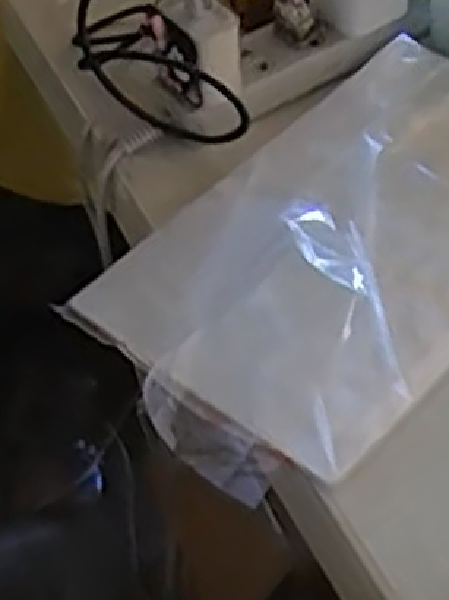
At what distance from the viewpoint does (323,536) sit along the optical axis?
380 mm

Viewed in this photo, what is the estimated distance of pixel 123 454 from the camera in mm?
1270

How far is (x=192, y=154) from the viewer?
1.806ft

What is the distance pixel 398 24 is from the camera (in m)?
0.591

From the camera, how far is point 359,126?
0.529m

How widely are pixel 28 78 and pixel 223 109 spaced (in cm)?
25.7

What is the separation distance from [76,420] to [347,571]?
103.6 cm

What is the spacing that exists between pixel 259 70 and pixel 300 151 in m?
0.075

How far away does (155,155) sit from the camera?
0.555m

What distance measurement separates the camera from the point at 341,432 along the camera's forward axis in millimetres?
409

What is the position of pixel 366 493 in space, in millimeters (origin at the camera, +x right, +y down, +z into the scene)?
(54, 74, 394)

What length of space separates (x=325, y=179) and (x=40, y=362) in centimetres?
88.8

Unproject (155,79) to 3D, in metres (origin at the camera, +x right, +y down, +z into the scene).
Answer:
(-0.038, -0.121, 0.563)

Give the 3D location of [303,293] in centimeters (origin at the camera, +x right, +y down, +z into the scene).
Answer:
(3.4, -0.3, 44.1)

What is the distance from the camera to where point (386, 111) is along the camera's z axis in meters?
0.539

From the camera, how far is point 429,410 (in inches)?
16.68
